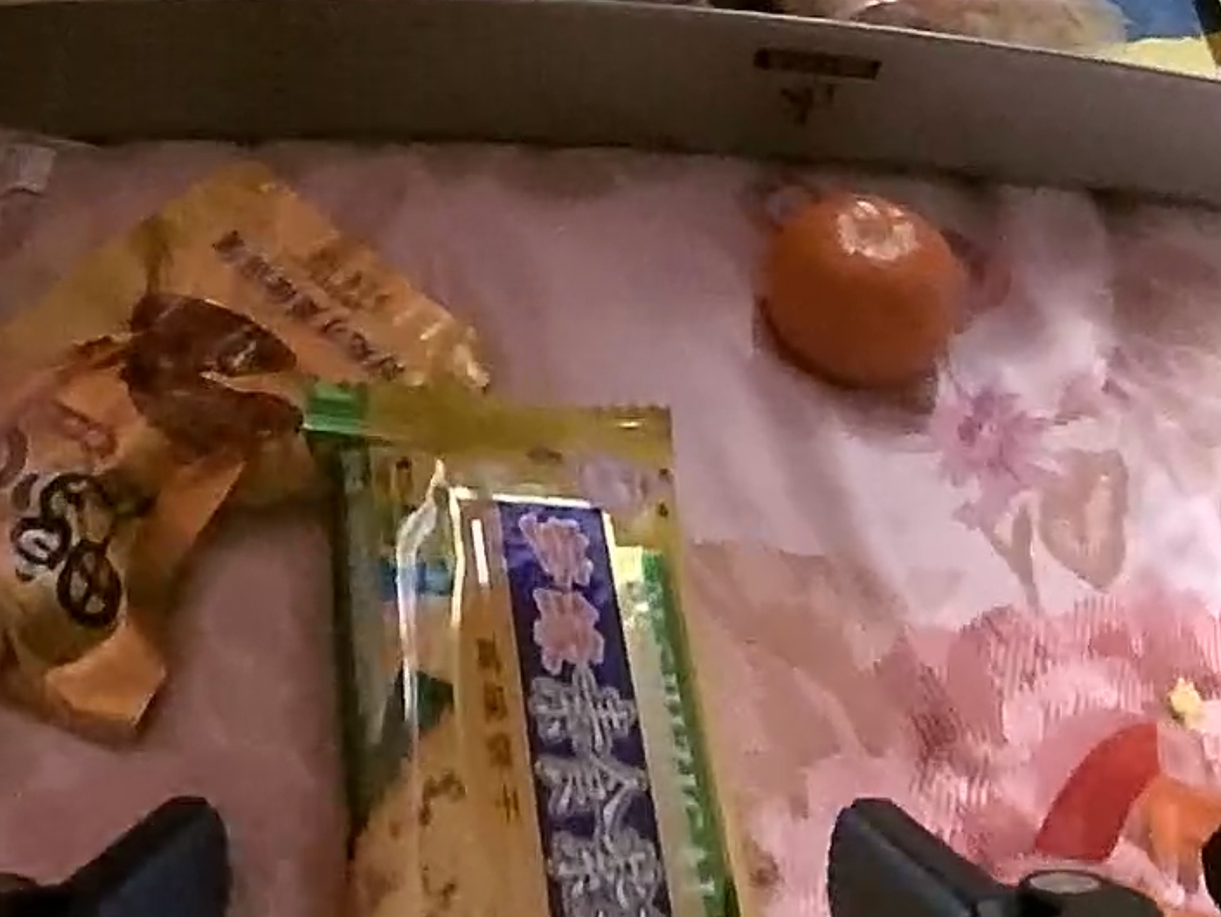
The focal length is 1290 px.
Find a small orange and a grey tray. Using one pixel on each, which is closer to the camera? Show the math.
Small orange: pixel (863, 284), depth ≈ 20.7 cm
Grey tray: pixel (696, 125), depth ≈ 23.1 cm
Compare the depths: 20.7 < 23.1
Closer to the camera: small orange
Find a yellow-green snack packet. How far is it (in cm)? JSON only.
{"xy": [540, 800], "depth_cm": 15.1}
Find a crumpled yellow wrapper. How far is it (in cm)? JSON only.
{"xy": [177, 419], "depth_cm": 18.5}
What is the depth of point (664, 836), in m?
0.15
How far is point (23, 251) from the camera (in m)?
0.18
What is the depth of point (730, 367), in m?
0.21
